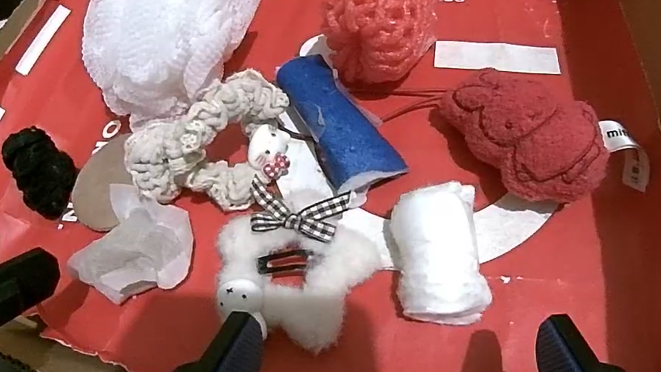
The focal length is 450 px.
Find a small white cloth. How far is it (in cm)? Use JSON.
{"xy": [442, 285], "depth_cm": 14.2}
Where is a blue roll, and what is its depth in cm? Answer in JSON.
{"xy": [357, 156], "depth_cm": 17.0}
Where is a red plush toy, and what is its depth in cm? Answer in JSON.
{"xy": [548, 149], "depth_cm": 15.3}
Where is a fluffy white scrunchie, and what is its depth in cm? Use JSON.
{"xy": [166, 153], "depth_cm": 15.6}
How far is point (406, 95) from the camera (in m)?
0.210
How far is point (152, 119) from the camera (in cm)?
19.7
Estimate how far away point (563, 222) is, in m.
0.171
